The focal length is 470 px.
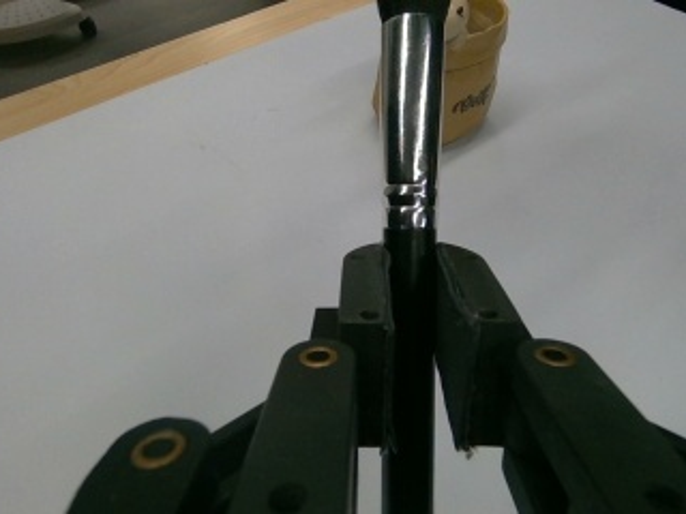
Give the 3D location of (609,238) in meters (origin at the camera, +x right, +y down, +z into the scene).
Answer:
(0.157, -0.011, 0.266)

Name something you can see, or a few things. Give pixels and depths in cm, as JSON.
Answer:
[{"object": "brush", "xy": [408, 118], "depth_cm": 8.5}]

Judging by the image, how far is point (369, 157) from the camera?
0.316 metres

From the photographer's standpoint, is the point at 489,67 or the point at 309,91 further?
the point at 309,91

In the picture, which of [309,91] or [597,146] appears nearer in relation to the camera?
[597,146]

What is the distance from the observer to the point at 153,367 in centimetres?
23.2

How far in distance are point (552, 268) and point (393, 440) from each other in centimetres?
20.2

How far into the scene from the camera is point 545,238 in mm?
268

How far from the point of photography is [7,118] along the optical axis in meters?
0.391

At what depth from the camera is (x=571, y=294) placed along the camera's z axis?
245mm

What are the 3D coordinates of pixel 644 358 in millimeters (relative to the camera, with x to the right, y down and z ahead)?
(148, 50, 221)

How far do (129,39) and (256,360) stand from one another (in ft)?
5.714

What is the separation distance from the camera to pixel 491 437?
76mm

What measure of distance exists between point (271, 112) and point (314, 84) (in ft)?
0.154

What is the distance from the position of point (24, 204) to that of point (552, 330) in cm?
32.7

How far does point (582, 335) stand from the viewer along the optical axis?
0.230m

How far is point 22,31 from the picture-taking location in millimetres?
1492

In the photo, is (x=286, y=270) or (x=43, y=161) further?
(x=43, y=161)
